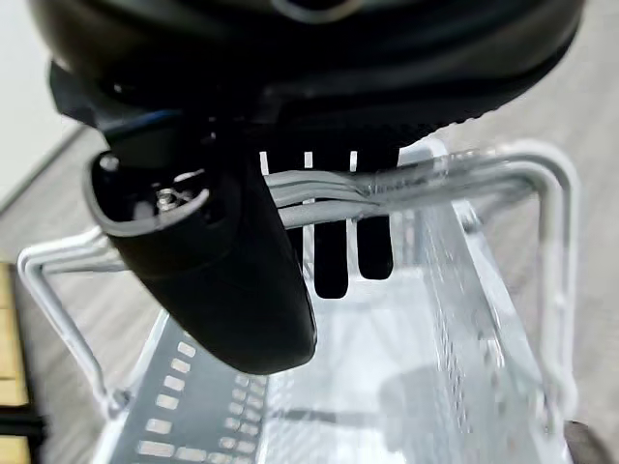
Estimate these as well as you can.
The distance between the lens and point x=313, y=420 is 35 cm.
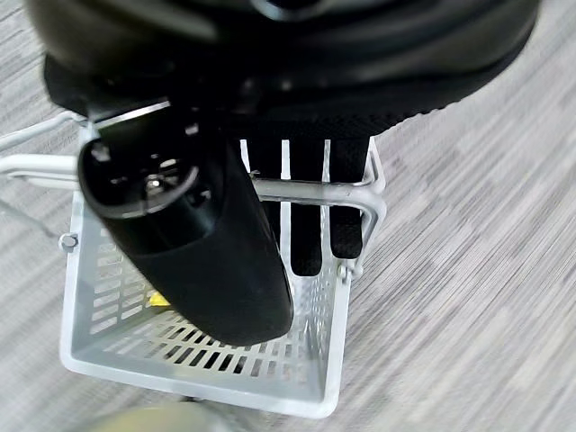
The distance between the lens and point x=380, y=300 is 61 cm.
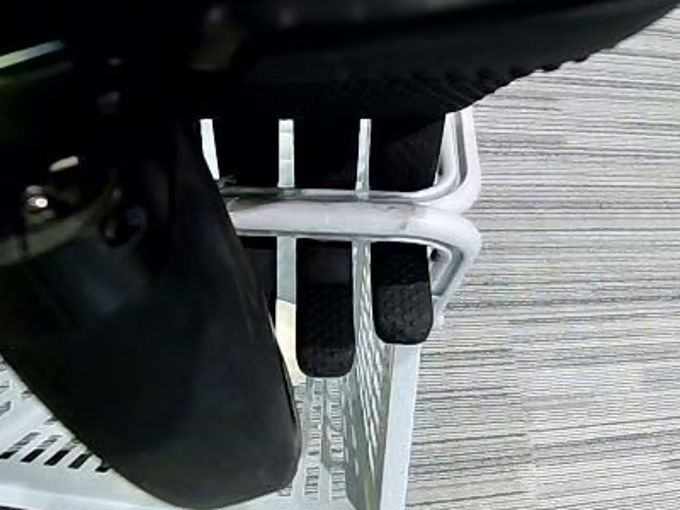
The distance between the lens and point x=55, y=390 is 6 cm.
